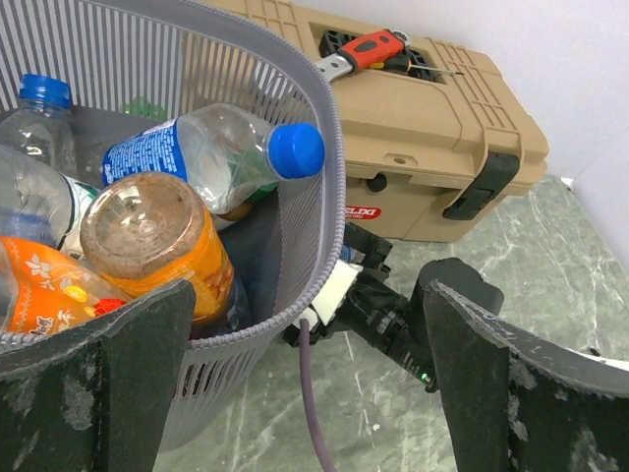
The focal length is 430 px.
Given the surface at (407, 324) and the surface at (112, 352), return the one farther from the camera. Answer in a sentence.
The surface at (407, 324) sits farther back.
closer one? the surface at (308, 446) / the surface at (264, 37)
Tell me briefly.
The surface at (264, 37), it seems.
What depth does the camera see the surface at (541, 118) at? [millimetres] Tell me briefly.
Estimated at 771 millimeters.
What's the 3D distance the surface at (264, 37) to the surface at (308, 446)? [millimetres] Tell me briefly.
~373 millimeters
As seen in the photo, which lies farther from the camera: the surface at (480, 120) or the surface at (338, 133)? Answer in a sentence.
It would be the surface at (480, 120).
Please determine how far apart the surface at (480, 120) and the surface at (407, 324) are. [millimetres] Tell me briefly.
Around 264 millimeters, point to point.
